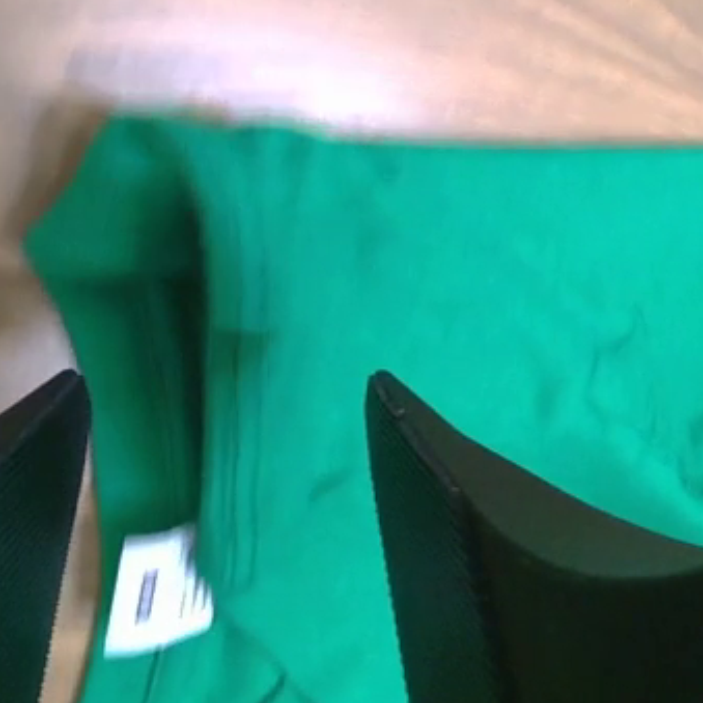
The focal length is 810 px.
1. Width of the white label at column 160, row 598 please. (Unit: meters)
about 0.022 m
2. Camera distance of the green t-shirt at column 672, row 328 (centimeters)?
about 26.6 cm
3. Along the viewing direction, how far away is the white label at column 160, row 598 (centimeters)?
about 18.8 cm
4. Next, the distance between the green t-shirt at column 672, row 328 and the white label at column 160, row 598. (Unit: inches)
about 7.4 in
